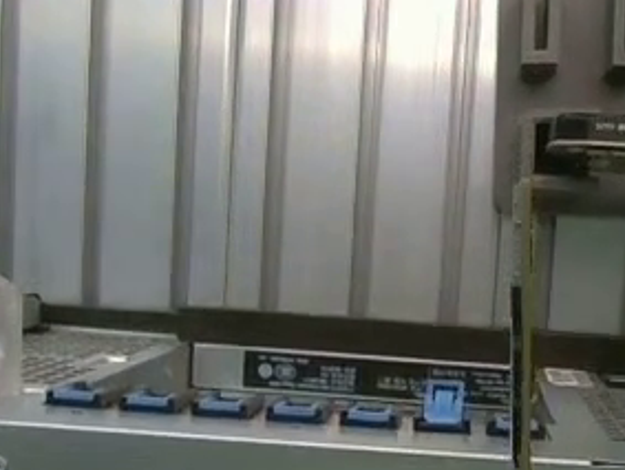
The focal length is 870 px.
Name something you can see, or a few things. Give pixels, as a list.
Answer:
- ram [517,380]

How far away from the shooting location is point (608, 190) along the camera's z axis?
0.354 metres

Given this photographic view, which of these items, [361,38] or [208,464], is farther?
[361,38]

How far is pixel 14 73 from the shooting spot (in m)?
0.408

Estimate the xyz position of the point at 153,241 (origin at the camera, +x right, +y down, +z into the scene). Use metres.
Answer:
(-0.067, 0.004, 0.396)

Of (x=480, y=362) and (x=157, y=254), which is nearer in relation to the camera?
(x=480, y=362)

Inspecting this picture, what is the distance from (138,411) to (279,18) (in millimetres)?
201

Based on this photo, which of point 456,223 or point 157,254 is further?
point 157,254

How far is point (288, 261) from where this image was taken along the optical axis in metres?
0.385

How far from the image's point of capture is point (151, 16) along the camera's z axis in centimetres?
39.6

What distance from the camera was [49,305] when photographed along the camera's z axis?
400 mm

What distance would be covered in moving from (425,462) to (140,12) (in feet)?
0.851

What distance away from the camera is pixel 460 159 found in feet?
1.217

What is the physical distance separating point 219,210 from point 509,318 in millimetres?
134

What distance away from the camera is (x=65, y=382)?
0.944 feet

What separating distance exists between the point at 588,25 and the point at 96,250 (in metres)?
0.232

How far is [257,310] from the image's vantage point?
1.227 ft

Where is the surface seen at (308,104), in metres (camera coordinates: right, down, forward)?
(0.000, -0.055, 0.383)
